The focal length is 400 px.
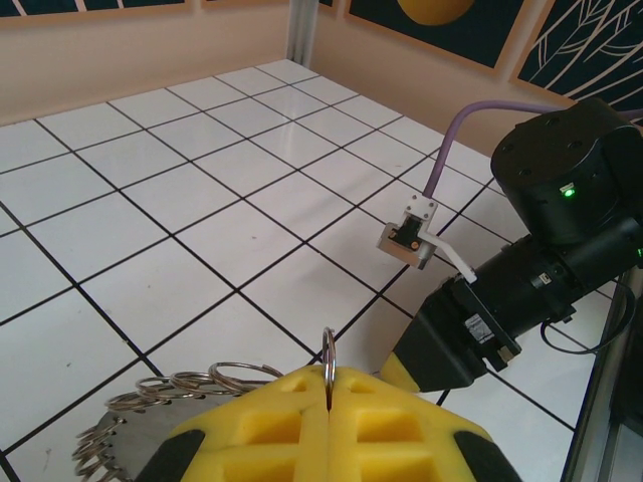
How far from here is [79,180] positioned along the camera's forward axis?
453 mm

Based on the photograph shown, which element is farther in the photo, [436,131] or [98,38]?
[436,131]

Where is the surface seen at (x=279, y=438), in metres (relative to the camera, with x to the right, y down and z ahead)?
(-0.007, 0.036, 0.073)

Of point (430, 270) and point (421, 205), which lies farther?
point (430, 270)

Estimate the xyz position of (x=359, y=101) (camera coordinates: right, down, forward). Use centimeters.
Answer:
(7.4, -26.3, 73.7)

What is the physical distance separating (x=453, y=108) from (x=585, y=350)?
493 mm

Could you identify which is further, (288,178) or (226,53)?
(226,53)

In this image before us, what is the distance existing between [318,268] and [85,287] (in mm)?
217

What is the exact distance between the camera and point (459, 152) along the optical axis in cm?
65.7

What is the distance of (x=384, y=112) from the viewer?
28.39 inches

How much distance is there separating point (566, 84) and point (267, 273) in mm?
552

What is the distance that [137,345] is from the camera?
0.32 m

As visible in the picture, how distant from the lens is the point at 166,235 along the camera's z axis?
16.26 inches

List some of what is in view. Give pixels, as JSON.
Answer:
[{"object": "keyring", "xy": [329, 353]}]

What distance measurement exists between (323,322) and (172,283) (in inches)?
5.71

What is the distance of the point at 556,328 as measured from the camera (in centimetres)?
40.5

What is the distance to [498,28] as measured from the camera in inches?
24.80

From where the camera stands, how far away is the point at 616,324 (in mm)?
423
